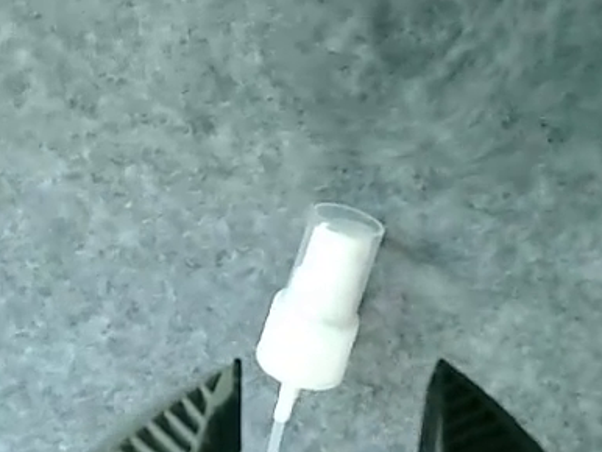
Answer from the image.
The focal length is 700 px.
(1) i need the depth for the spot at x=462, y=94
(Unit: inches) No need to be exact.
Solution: 6 in.
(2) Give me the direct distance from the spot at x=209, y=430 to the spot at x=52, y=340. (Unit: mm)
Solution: 115 mm.
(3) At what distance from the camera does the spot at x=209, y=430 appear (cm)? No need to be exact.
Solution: 11 cm.
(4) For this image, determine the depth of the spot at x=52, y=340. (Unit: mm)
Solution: 205 mm.
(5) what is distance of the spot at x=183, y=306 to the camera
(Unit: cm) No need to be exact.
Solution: 19 cm.
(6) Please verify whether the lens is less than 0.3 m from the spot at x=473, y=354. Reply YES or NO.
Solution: YES.
